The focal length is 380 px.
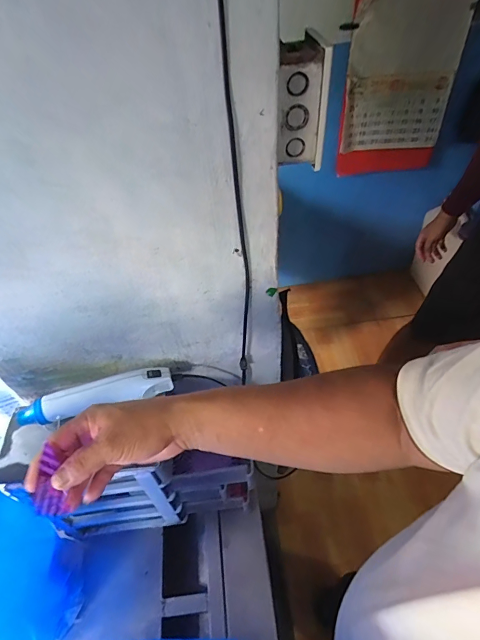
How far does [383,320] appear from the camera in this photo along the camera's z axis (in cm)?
165.0

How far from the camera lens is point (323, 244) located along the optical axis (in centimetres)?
173.9

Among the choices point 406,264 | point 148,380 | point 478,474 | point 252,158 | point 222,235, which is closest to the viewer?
point 478,474

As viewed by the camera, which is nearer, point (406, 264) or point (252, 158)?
point (252, 158)

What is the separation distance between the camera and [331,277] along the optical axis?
1.907 m

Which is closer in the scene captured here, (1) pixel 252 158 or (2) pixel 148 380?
(1) pixel 252 158

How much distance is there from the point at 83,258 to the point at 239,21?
11.14 inches

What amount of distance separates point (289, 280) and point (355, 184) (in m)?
0.599

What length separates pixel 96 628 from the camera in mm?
613

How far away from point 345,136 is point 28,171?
3.772 ft

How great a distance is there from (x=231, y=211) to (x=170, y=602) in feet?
2.048

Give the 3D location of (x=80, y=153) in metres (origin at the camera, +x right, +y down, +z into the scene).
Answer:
(-0.147, -0.154, 0.355)

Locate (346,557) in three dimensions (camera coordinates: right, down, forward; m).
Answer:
(0.312, 0.695, 1.126)

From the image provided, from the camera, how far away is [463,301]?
1167mm

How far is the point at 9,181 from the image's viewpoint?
36.7cm

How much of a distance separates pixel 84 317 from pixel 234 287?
20.5 cm

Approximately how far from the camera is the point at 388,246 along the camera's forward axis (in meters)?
1.729

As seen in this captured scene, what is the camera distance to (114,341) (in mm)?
560

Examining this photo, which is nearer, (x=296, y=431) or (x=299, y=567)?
(x=296, y=431)

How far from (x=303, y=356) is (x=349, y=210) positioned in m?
0.621

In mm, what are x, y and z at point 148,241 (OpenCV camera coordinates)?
(-105, -90, 440)

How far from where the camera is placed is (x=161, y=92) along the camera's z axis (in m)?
0.328

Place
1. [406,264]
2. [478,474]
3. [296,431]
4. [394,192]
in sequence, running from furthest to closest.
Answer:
[406,264], [394,192], [296,431], [478,474]
